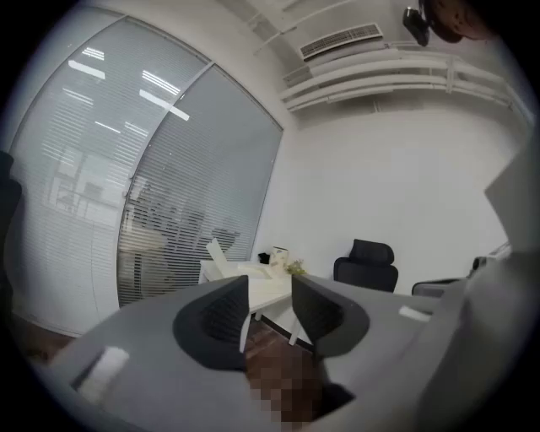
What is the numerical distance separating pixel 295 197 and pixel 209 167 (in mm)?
932

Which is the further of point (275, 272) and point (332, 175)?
point (332, 175)

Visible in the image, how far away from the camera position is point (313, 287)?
7.1 centimetres

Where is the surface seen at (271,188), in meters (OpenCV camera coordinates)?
(-0.002, -0.283, 1.349)

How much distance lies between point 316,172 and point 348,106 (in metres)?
1.109

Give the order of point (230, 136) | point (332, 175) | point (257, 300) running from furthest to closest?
1. point (332, 175)
2. point (230, 136)
3. point (257, 300)

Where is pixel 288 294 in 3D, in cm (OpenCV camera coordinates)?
(10.2, 46.9, 66.7)

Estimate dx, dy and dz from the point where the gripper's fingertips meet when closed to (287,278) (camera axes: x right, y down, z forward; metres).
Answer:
(0.117, 0.446, 0.826)

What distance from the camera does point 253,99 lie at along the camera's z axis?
3.450 feet

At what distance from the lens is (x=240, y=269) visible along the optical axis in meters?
0.866

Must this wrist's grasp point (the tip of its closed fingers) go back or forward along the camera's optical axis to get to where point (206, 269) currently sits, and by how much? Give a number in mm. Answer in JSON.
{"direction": "forward", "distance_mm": 646}

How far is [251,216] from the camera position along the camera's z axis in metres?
1.229

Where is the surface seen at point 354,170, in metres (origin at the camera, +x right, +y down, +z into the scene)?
(0.805, -0.434, 1.063)

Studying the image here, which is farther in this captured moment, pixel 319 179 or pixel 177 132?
pixel 319 179

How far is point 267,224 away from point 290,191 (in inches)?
19.23

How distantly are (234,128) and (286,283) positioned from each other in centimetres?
131.7

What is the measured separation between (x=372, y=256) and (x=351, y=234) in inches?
10.64

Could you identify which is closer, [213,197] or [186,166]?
[186,166]

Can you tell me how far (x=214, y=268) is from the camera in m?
0.790

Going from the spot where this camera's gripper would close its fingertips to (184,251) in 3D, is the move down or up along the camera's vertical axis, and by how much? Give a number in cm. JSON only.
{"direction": "down", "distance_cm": 21.2}

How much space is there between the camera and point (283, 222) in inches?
56.53

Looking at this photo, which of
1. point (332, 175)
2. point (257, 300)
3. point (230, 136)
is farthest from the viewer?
point (332, 175)

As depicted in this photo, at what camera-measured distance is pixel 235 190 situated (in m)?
1.070

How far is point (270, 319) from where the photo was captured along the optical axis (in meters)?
1.114

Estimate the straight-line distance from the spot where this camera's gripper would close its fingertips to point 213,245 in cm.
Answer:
60.7

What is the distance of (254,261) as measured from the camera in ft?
4.083

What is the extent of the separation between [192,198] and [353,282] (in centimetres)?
125.8
